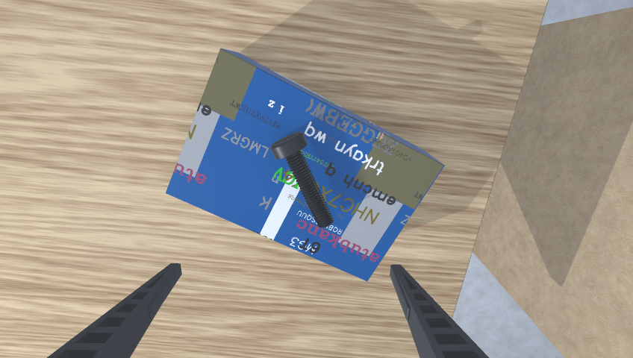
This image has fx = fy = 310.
Quick one: depth of the spot at pixel (75, 57), in cm? About 31.8 cm.
Quick one: depth of the box at (266, 188), in cm? About 29.4 cm.
Quick one: depth of the bolt at (303, 175), in cm? About 26.7 cm.
Quick one: depth of the spot at pixel (597, 184), in cm? About 54.7 cm.
Quick one: depth of the spot at pixel (289, 273), in cm? About 40.2 cm.
Quick one: depth of the spot at pixel (320, 262), in cm? About 39.7 cm.
From where this photo was taken, how far away is the spot at pixel (488, 300), in cm? About 144.0 cm.
